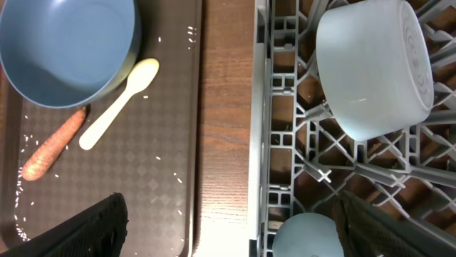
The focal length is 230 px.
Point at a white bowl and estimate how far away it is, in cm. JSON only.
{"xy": [372, 58], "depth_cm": 15.1}
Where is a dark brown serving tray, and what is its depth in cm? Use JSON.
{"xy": [138, 164], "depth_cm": 31.2}
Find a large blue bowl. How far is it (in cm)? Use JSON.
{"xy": [70, 39], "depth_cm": 33.6}
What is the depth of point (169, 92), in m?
0.306
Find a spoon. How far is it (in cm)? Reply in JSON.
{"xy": [144, 71], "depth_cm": 30.5}
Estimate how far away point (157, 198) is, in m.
0.305
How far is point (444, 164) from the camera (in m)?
0.236
